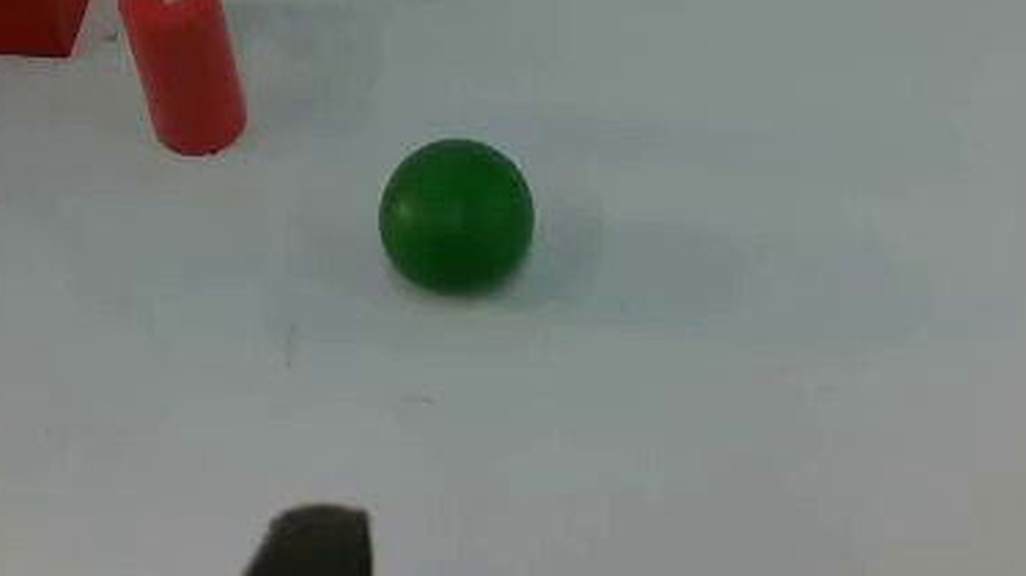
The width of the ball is 4.1 centimeters.
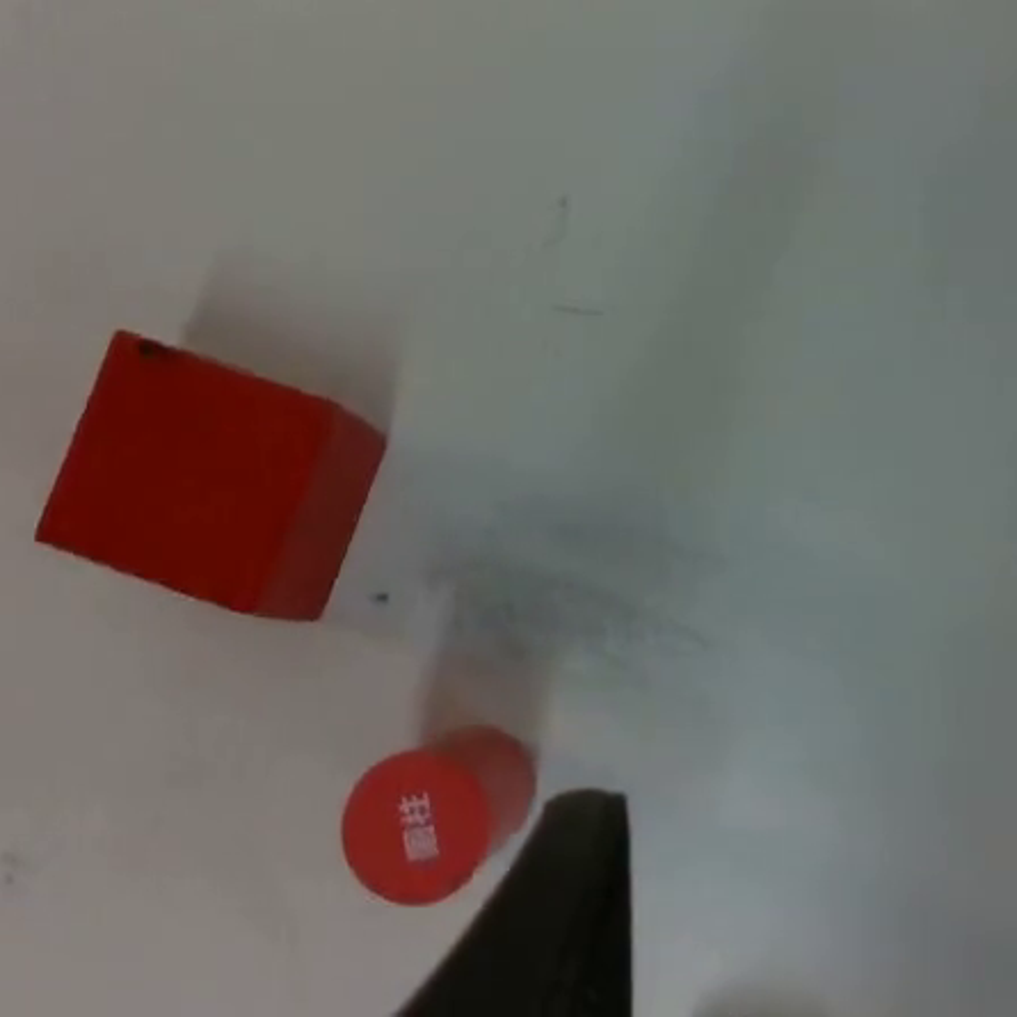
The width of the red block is 6.3 centimeters.
